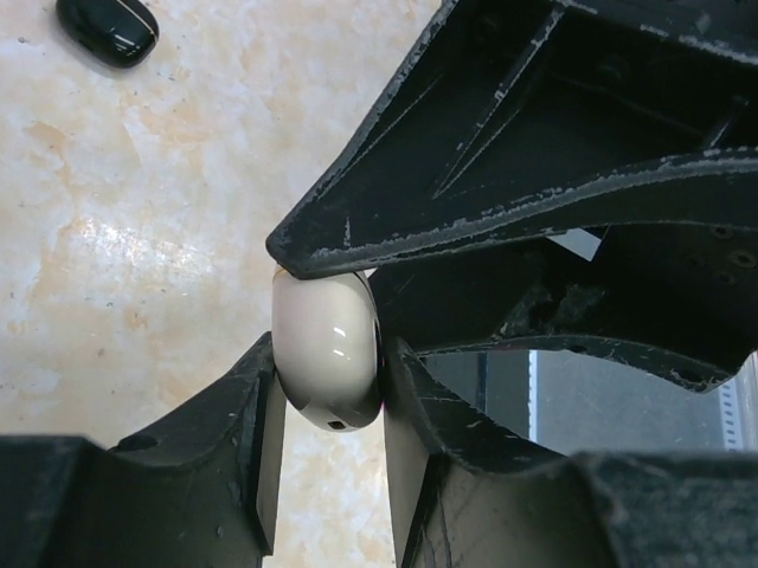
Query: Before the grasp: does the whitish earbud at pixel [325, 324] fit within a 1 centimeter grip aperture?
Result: No
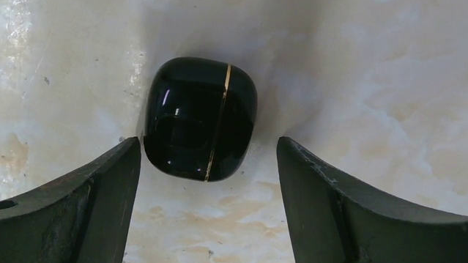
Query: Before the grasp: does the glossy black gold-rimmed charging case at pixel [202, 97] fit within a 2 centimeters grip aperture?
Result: No
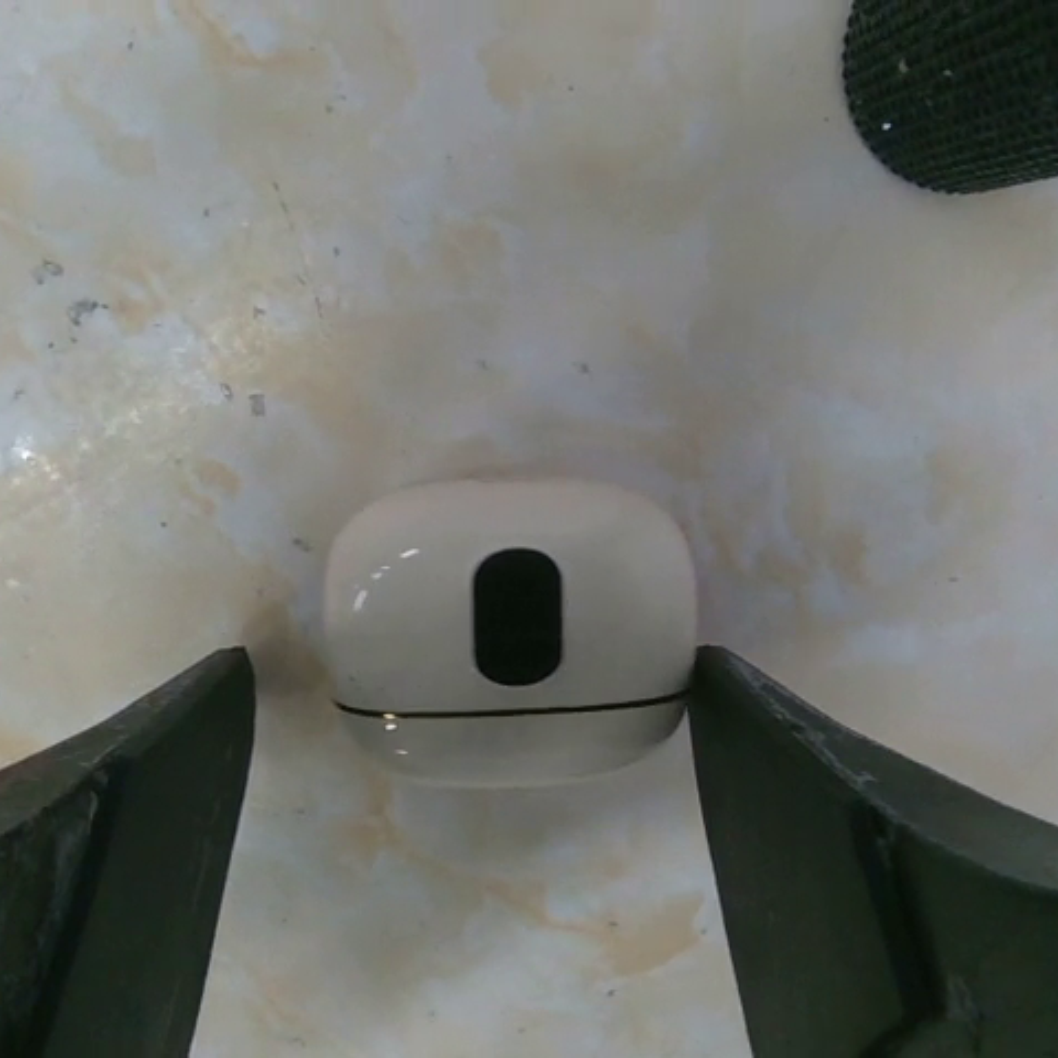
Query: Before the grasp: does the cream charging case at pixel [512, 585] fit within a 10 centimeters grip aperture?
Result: Yes
